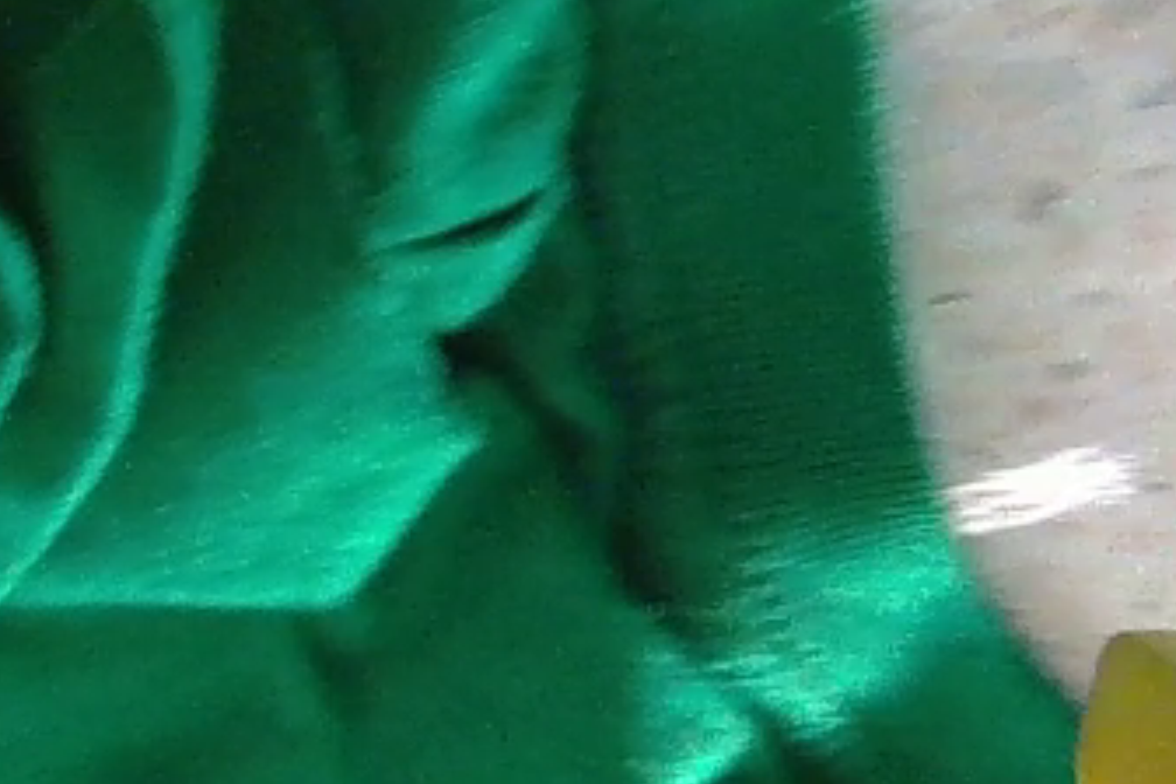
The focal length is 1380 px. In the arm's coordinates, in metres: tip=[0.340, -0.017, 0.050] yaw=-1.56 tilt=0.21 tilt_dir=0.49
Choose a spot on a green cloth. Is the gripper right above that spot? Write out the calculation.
Green cloth: at (99, 92)
Where the gripper would land: (506, 459)
Gap right in the image ≈ -0.034 m
Gap up in the image ≈ 0.036 m
Image right, in the arm's axes = (cos(yaw), sin(yaw)) = (cos(-1.56), sin(-1.56)) = (0.011, -1.000)
Image up, in the arm's axes = (-sin(yaw), cos(yaw)) = (1.000, 0.011)
Move = gap right × image right + gap up × image up = -0.034 × (0.011, -1.000) + 0.036 × (1.000, 0.011) = (0.036, 0.034) m
New position = tip + move = (0.340, -0.017) + (0.036, 0.034) = (0.376, 0.017) m
Distance to move = √(0.036² + 0.034²) = 0.050 m
Lined up (within 0.02 m)? 0.050 ≥ 0.02, so no
